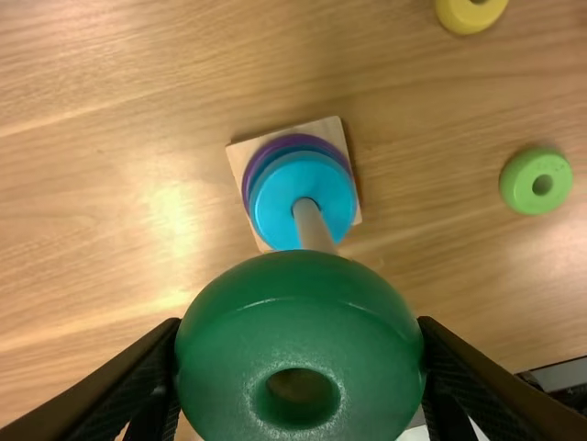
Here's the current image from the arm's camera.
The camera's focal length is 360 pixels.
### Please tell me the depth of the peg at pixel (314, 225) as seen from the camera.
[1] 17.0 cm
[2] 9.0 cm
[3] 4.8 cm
[1]

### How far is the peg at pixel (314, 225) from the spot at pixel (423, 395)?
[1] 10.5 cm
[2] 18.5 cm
[1]

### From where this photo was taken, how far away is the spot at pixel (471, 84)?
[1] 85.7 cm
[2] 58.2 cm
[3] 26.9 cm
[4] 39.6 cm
[3]

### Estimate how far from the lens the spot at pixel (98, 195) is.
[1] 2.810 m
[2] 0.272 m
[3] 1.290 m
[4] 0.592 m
[2]

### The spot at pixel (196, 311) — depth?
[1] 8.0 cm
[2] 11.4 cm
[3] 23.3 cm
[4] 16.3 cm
[1]

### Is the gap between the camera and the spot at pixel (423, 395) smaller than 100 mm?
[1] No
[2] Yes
[2]

